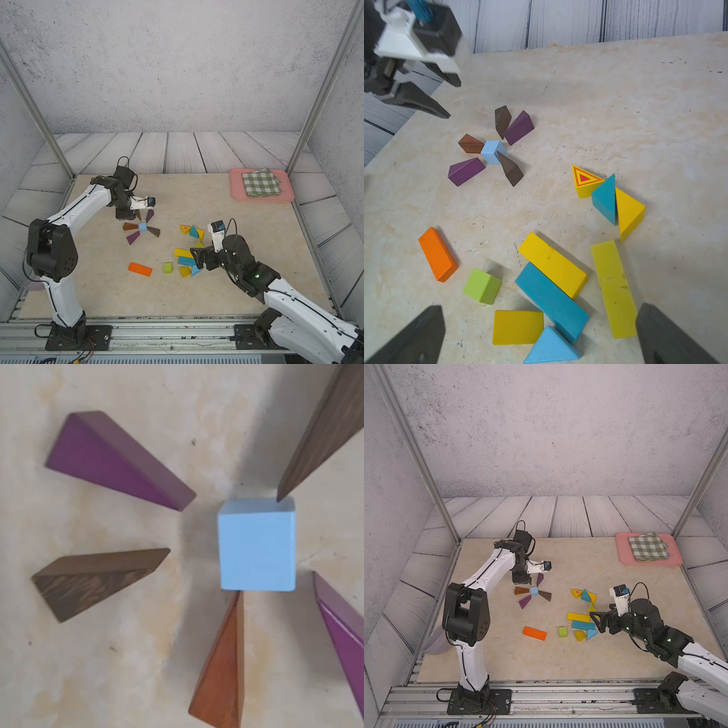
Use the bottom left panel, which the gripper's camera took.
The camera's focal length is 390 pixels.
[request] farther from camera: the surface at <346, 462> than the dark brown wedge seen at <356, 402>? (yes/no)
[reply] yes
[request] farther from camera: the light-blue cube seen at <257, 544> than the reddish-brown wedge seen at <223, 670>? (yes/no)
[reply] no
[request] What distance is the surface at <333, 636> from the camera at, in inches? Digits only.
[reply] 6
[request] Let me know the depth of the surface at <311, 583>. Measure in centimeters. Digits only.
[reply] 18
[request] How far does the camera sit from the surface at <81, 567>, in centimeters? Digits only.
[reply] 18
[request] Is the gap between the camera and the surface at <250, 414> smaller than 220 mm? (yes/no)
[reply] yes
